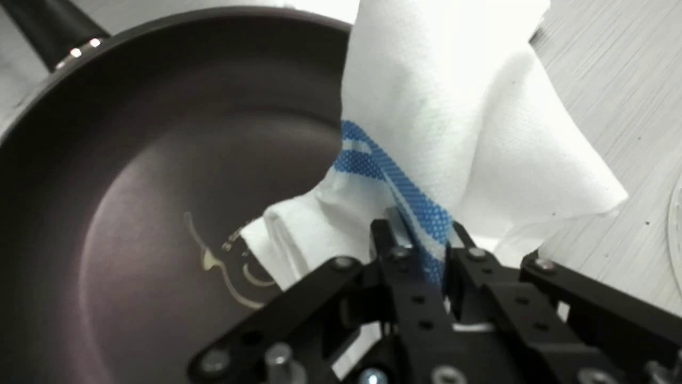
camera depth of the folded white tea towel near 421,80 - 143 millimeters.
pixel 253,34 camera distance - 250 millimeters.
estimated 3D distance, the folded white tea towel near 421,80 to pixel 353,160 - 47 millimeters.
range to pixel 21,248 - 227 millimeters.
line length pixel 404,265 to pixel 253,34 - 194 millimeters.
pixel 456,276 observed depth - 131 millimeters.
